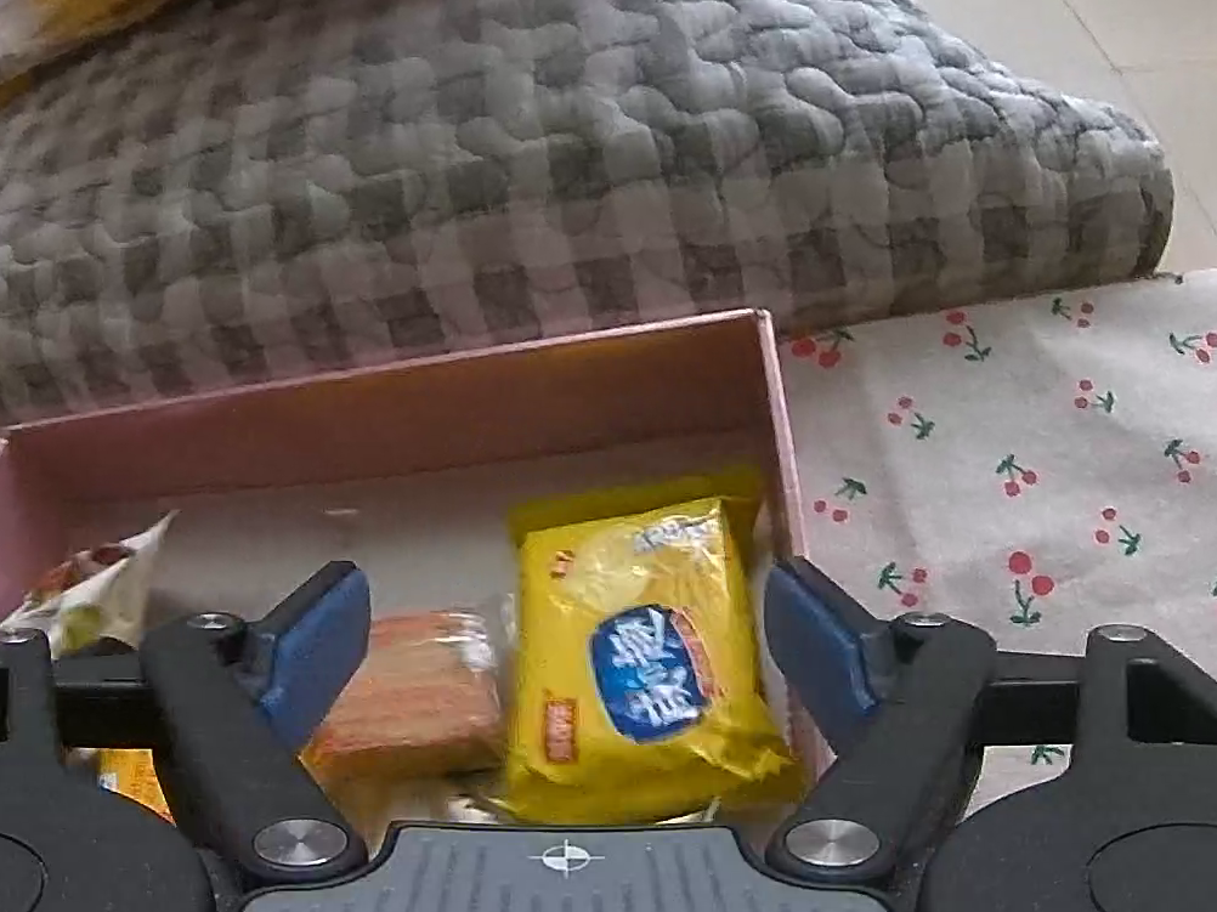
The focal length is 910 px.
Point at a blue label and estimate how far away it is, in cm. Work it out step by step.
Pixel: (646, 652)
Endpoints: (597, 697), (694, 652)
Apparent size = √((694 - 597)² + (697 - 652)²) = 107 px
Actual size ≈ 2.3 cm
Depth = focal length × actual size / apparent size = 910 × 2.3 / 107 = 19.6 cm
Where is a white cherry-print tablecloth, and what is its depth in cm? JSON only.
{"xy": [1175, 494], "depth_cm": 19.4}
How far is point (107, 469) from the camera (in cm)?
26.6
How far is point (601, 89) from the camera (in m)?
0.258
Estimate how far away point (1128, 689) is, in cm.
7.7
